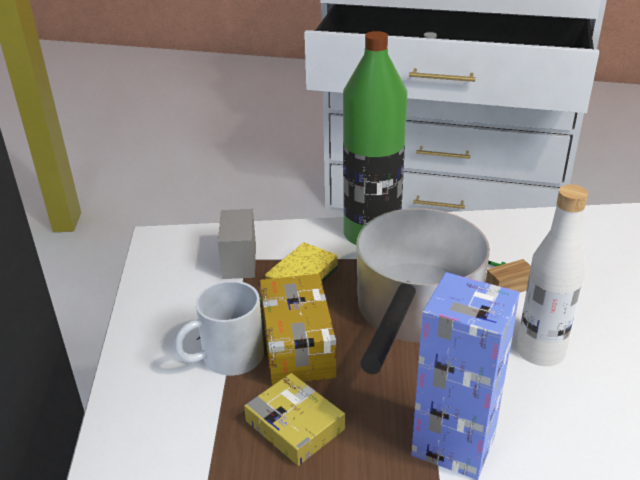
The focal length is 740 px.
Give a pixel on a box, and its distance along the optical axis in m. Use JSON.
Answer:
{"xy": [298, 328], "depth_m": 0.877}

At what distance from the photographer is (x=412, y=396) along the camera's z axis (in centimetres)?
87.1

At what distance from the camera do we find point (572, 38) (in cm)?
188.9

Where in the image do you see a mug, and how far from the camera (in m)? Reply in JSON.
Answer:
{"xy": [226, 337], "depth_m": 0.869}

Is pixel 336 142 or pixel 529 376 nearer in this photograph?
pixel 529 376

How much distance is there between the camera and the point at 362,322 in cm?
97.9

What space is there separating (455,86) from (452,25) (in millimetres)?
302

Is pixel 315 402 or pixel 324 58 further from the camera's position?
pixel 324 58

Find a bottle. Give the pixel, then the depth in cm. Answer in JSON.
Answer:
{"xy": [554, 283], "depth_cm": 83.5}

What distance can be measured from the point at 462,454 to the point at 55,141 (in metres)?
1.688

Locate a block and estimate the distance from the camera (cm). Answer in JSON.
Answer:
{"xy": [237, 244], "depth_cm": 102.7}

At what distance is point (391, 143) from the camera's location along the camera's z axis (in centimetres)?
102.0

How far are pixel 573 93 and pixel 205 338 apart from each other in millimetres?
1142

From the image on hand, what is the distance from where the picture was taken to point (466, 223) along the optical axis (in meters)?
0.999

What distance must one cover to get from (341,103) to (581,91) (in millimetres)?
680

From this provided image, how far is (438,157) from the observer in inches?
83.18

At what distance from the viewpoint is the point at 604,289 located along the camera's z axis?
40.35 inches

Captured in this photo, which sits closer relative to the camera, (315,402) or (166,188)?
(315,402)

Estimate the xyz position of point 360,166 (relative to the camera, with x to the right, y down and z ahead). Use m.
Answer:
(0.057, -0.103, 1.040)

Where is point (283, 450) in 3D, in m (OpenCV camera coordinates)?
(-0.039, 0.227, 0.803)

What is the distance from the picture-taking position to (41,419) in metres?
1.190
